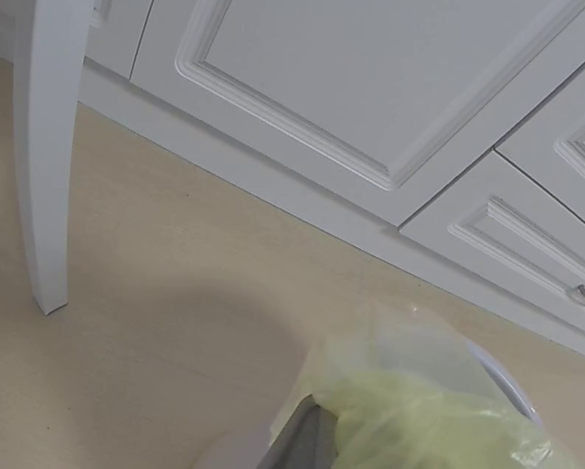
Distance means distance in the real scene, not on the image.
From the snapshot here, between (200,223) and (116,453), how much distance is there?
0.909ft

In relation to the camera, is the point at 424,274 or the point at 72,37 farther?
the point at 424,274

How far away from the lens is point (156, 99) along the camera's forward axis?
45.1cm

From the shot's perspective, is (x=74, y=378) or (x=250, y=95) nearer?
(x=74, y=378)

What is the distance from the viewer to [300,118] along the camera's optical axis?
428 mm

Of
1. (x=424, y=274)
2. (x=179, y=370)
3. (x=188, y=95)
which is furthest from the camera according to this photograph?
(x=424, y=274)

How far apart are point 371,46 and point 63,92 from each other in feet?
0.938

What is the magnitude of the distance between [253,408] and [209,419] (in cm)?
5.0

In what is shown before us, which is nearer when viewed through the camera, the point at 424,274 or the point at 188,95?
the point at 188,95

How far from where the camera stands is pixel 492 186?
43.7cm

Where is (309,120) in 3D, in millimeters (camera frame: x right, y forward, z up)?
(18, 425, 130)

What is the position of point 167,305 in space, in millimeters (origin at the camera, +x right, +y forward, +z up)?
(-136, 410, -77)

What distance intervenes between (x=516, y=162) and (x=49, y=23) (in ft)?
1.497

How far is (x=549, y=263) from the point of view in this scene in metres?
0.522

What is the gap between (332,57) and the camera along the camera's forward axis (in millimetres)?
362

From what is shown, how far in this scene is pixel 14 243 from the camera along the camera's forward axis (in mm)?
355

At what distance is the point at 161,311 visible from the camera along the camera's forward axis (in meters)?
0.402

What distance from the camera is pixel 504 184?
431 millimetres

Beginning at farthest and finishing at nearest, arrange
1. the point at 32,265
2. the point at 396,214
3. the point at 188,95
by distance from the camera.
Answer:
the point at 396,214 > the point at 188,95 > the point at 32,265

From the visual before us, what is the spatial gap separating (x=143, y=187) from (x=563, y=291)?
0.689 m

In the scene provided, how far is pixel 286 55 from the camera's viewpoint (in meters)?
0.371

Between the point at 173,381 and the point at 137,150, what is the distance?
0.298 meters

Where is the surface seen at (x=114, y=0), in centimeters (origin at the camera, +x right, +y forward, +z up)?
(-19.9, 35.2, 24.4)
